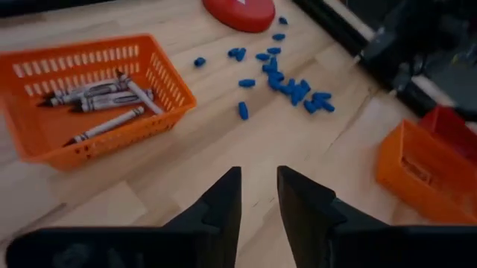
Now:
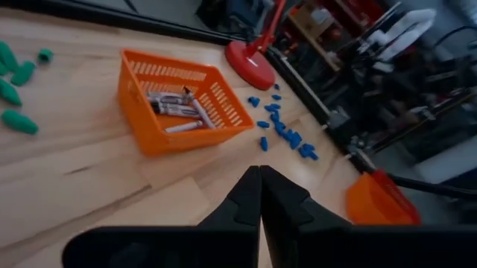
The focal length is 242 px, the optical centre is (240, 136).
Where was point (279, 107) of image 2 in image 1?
[279, 51]
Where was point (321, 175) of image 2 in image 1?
[338, 129]
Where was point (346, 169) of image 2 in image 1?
[387, 110]
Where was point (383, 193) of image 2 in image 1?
[435, 142]
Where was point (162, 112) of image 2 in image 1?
[86, 109]
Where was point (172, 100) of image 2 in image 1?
[102, 89]
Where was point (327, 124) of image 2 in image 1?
[360, 55]
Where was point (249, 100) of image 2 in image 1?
[229, 54]
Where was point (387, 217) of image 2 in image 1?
[443, 171]
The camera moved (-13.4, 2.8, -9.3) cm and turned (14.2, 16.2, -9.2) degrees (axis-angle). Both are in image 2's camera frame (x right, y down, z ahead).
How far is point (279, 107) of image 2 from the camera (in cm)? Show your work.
Match in image 1: (279, 51)
Lens distortion: small
With the camera's turn undone = (279, 51) rotated by (-14.2, -16.2, 9.2) degrees = (217, 116)
Shift in x = 217 - 279 = -62 px
Pixels from centre = 217 - 240 = -23 px
Depth = (focal length × move right - pixels from centre × move ahead) / shift = (242 × (-13.4) - (-23) × (-9.3)) / (-62) = (-3242.8 - 213.9) / (-62) = -3456.7 / (-62) = 55.8 cm
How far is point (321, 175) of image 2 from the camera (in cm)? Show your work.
Match in image 1: (338, 129)
Lens distortion: small
With the camera's turn undone = (338, 129) rotated by (-14.2, -16.2, 9.2) degrees = (262, 198)
Shift in x = 262 - 321 = -59 px
Pixels from centre = 262 - 240 = 22 px
Depth = (focal length × move right - pixels from centre × move ahead) / shift = (242 × (-13.4) - 22 × (-9.3)) / (-59) = (-3242.8 - (-204.6)) / (-59) = -3038.2 / (-59) = 51.5 cm
